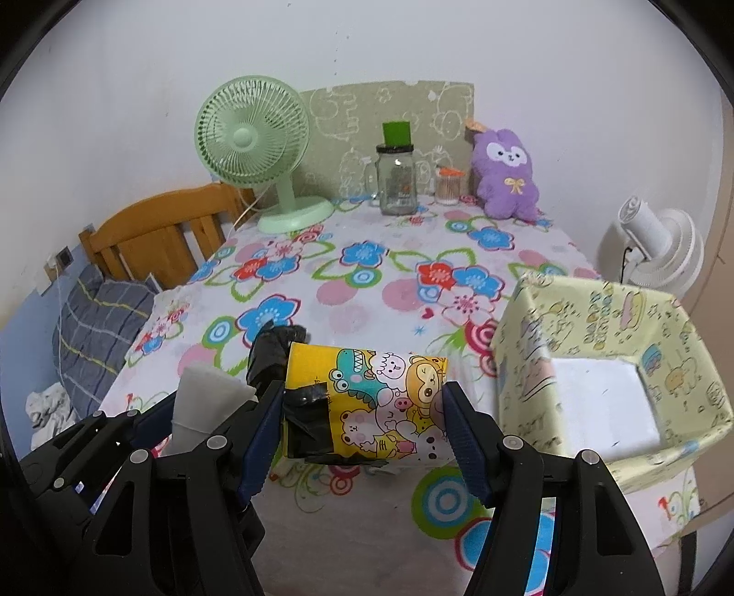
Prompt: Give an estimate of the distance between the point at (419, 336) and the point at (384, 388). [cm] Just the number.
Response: 18.3

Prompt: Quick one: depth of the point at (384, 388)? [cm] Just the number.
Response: 11.2

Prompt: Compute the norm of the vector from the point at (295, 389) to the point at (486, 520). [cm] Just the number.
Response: 16.5

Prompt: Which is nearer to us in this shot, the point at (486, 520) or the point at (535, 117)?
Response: point at (486, 520)

